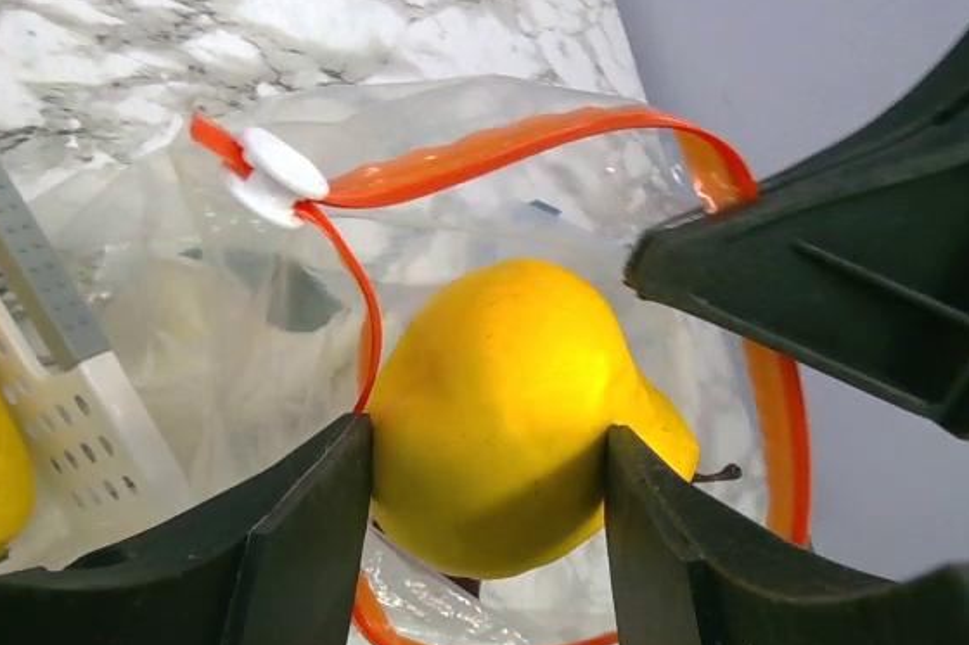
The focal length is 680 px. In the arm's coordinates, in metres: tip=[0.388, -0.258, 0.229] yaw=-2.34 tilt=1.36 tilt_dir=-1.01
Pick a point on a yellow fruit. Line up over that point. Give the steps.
Yellow fruit: at (504, 384)
Spot straight below the gripper: (482, 442)
Offset right in the picture: about -0.012 m (measured in the arm's xy plane; from this camera angle, the point appears right of the landing spot)
Offset up in the picture: about 0.007 m
Picture right, in the arm's axes = (cos(yaw), sin(yaw)) = (cos(-2.34), sin(-2.34)) = (-0.696, -0.718)
Picture up, in the arm's axes = (-sin(yaw), cos(yaw)) = (0.718, -0.696)
Move = offset right * picture right + offset up * picture up = -0.012 * (-0.696, -0.718) + 0.007 * (0.718, -0.696) = (0.013, 0.004) m
Goal = tip + move = (0.388, -0.258) + (0.013, 0.004) = (0.401, -0.254) m
Distance to move = sqrt(0.013^2 + 0.004^2) = 0.014 m
Lined up to begin with (within 0.02 m)? 0.014 < 0.02, so yes
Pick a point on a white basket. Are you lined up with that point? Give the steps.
White basket: at (113, 479)
Spot straight below the gripper: (482, 442)
Offset right in the picture: about -0.028 m
Offset up in the picture: about 0.008 m (measured in the arm's xy plane; from this camera angle, the point appears below the landing spot)
Picture right, in the arm's axes = (cos(yaw), sin(yaw)) = (cos(-2.34), sin(-2.34)) = (-0.696, -0.718)
Picture up, in the arm's axes = (-sin(yaw), cos(yaw)) = (0.718, -0.696)
Move = offset right * picture right + offset up * picture up = -0.028 * (-0.696, -0.718) + 0.008 * (0.718, -0.696) = (0.025, 0.015) m
Goal = tip + move = (0.388, -0.258) + (0.025, 0.015) = (0.413, -0.243) m
Distance to move = sqrt(0.025^2 + 0.015^2) = 0.029 m
Lined up (within 0.02 m)? 0.029 >= 0.02, so no
